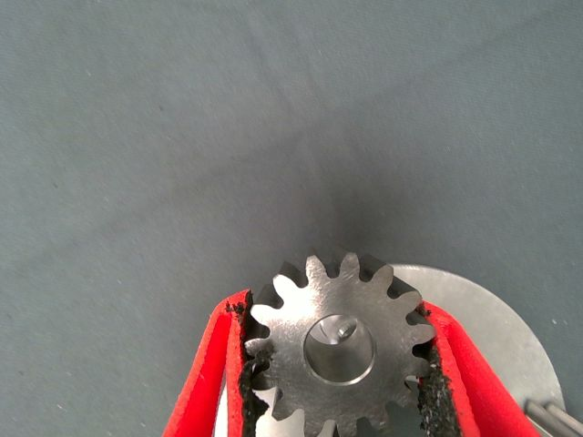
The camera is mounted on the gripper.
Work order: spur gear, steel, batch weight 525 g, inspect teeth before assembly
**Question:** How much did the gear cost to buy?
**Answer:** Can't tell from the photo

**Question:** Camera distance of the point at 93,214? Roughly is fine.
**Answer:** 0.14 metres

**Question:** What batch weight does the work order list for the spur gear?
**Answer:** 525 g

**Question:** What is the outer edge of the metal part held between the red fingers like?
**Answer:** Toothed, with rounded teeth

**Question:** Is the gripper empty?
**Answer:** No, it's holding a gear

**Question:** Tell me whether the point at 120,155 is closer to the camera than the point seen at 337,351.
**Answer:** no

